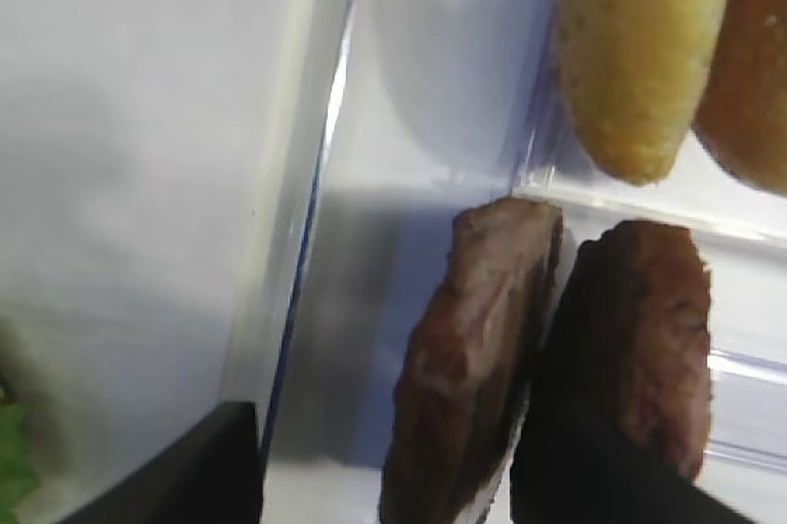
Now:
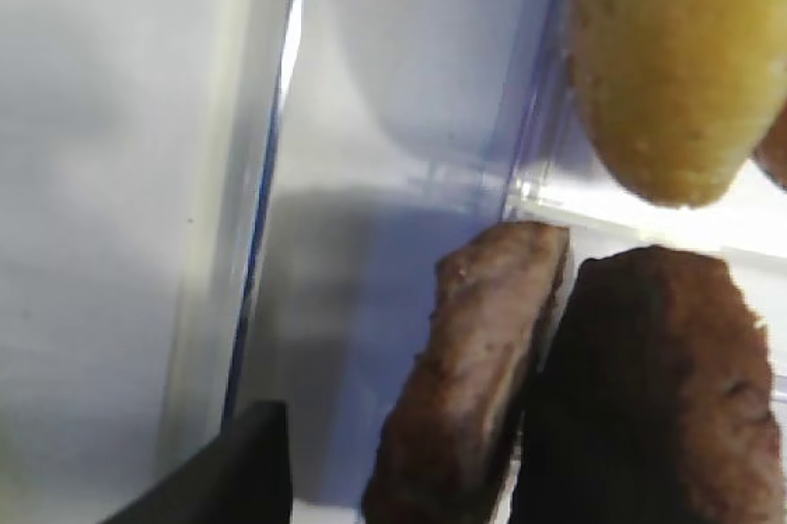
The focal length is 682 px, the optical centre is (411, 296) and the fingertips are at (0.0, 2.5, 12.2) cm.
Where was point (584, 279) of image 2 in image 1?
[582, 257]
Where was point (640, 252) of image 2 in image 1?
[623, 224]
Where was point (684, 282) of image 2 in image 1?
[651, 237]
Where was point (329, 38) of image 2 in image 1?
[373, 68]
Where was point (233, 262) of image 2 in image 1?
[284, 260]
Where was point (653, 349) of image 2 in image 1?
[622, 285]
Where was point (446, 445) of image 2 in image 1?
[457, 343]
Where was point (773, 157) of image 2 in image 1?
[719, 148]
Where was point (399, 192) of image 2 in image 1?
[425, 191]
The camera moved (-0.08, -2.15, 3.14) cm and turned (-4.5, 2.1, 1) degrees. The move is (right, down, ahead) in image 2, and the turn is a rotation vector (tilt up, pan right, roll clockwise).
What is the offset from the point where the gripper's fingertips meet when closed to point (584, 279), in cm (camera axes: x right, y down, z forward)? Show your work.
Match in image 1: (582, 257)
Lens distortion: small
Corrected for the turn = (582, 257) rotated by (4.5, -2.1, -1) degrees = (556, 201)
Shift in y = 201 - 279 = -78 px
Pixels from centre = 201 - 296 = -95 px
Depth = (focal length * move down - pixels from centre * move ahead) / shift = (682 * (-2.15) - (-95) * 3.14) / (-78) = (-1466.3 - (-298.3)) / (-78) = -1168 / (-78) = 15.0 cm
Right of the camera = (x - centre x) * depth / focal length = (584 - 411) * 15.0 / 682 = 3.8 cm
Down from the camera = (y - centre y) * depth / focal length = (279 - 296) * 15.0 / 682 = -0.4 cm
Offset = (right, down, depth) - fingertips = (3.8, -0.4, 15.0) - (0.0, 2.5, 12.2) = (3.8, -2.9, 2.8) cm
Between the fingers? no
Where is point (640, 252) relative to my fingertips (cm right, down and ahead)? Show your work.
Match in image 1: (623, 224)
Lens distortion: small
Corrected for the turn = (623, 224) rotated by (4.5, -2.1, -1) degrees = (596, 167)
Shift in y = 167 - 252 = -85 px
Pixels from centre = 167 - 296 = -129 px
Depth = (focal length * move down - pixels from centre * move ahead) / shift = (682 * (-2.15) - (-129) * 3.14) / (-85) = (-1466.3 - (-405.06)) / (-85) = -1061.24 / (-85) = 12.5 cm
Right of the camera = (x - centre x) * depth / focal length = (640 - 411) * 12.5 / 682 = 4.2 cm
Down from the camera = (y - centre y) * depth / focal length = (252 - 296) * 12.5 / 682 = -0.8 cm
Offset = (right, down, depth) - fingertips = (4.2, -0.8, 12.5) - (0.0, 2.5, 12.2) = (4.2, -3.3, 0.3) cm
Between the fingers? no
